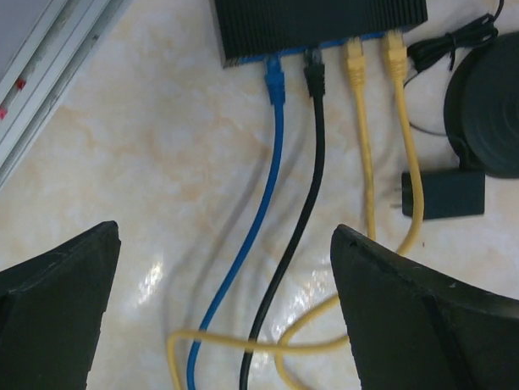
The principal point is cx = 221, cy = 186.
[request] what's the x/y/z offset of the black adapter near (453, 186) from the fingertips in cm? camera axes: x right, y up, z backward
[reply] (17.0, 2.0, -11.6)
